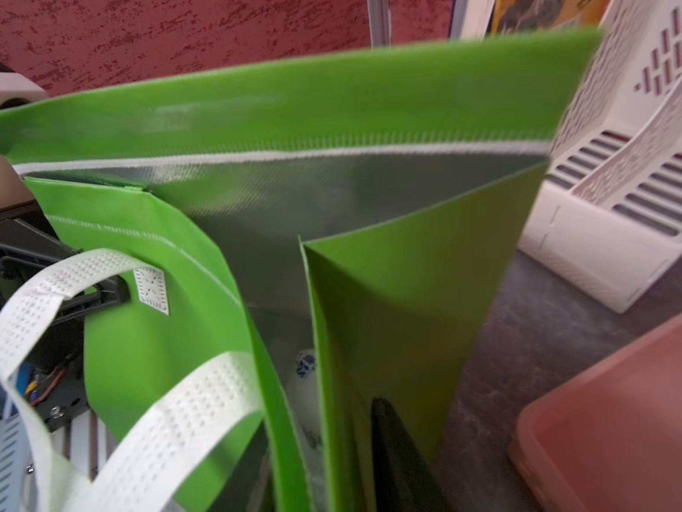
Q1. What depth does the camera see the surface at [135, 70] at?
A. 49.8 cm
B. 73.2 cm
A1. A.

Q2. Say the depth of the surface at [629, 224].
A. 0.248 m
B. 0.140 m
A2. A.

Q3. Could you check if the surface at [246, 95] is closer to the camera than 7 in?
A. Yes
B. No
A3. A.

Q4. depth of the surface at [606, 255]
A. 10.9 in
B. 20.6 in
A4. A.

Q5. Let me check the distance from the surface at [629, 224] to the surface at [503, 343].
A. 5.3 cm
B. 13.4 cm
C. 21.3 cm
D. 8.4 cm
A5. B.

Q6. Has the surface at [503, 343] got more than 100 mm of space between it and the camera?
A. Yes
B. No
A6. A.

